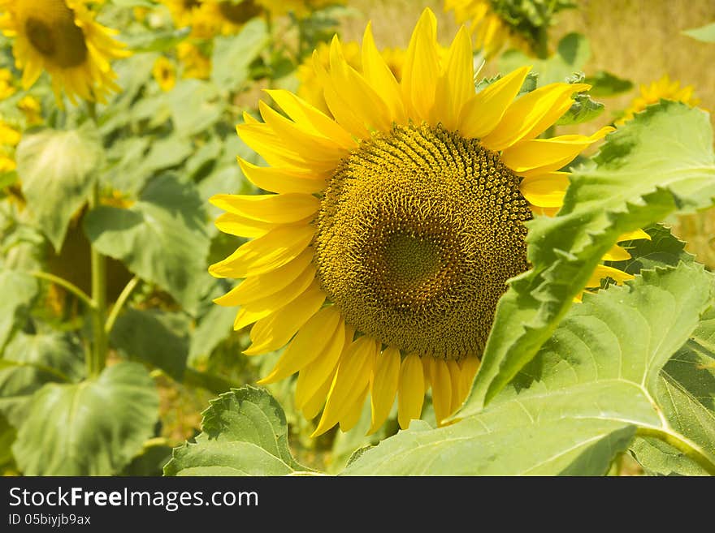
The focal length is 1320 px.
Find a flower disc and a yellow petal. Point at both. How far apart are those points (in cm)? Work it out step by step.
Flower disc: pixel (421, 240), depth ≈ 91.1 cm
Yellow petal: pixel (421, 68), depth ≈ 86.5 cm
Gap across the image ≈ 11.2 cm
Depth gap = 91.1 − 86.5 = 4.6 cm
Straight-line distance = √(gap across the image² + depth gap²) = √(11.2² + 4.6²) = 12.1 cm
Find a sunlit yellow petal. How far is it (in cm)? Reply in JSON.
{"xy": [265, 252], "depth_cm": 91.2}
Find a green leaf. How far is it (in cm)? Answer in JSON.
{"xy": [88, 423], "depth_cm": 147.4}
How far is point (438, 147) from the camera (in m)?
0.885
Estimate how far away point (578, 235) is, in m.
0.615
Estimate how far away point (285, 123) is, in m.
0.882
